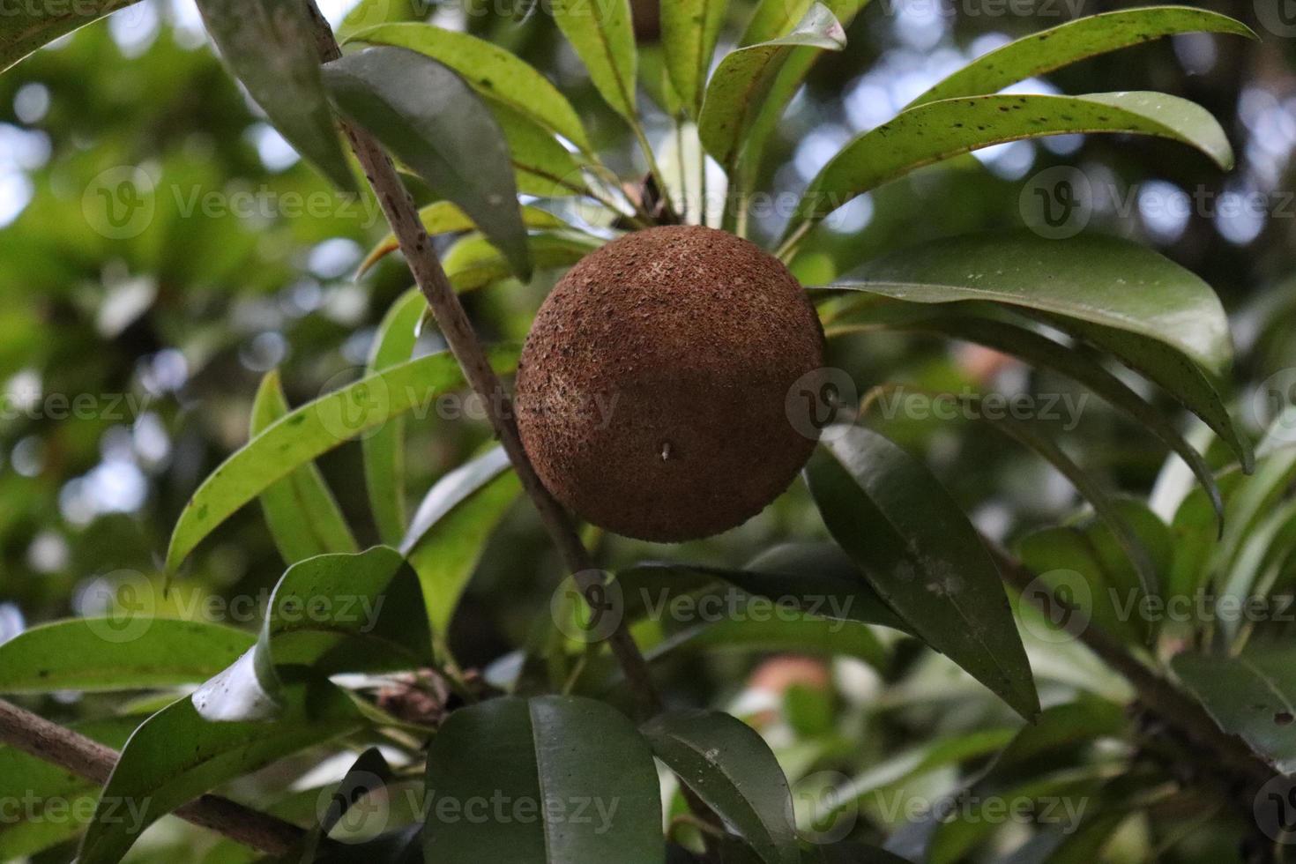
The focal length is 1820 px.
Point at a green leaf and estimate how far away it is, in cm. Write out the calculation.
Position in the image: (995, 127)
Edges: (809, 185), (1202, 108)
Size in pixels = √((1202 - 809)² + (185 - 108)²) = 400 px
Physical size ≈ 8.9 cm
Distance from the camera = focal length × physical size / size in pixels = 1820 × 8.9 / 400 = 40.5 cm
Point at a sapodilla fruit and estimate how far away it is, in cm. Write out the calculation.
Position in the image: (669, 383)
Edges: (601, 526), (739, 239)
Size in pixels = √((739 - 601)² + (526 - 239)²) = 318 px
Physical size ≈ 7.1 cm
Distance from the camera = focal length × physical size / size in pixels = 1820 × 7.1 / 318 = 40.6 cm
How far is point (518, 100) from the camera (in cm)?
46.9
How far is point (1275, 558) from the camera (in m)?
0.523
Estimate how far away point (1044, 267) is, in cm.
39.9
